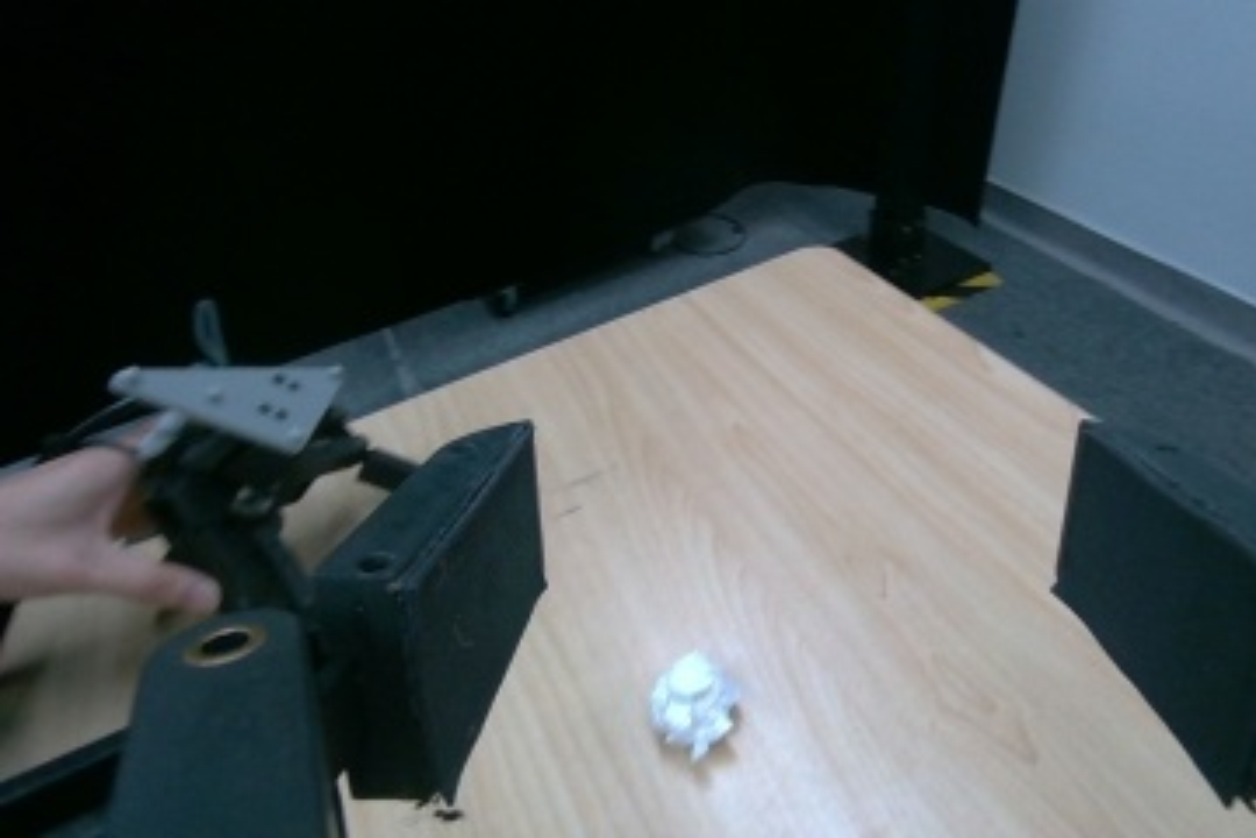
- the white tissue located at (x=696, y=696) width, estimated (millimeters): 37
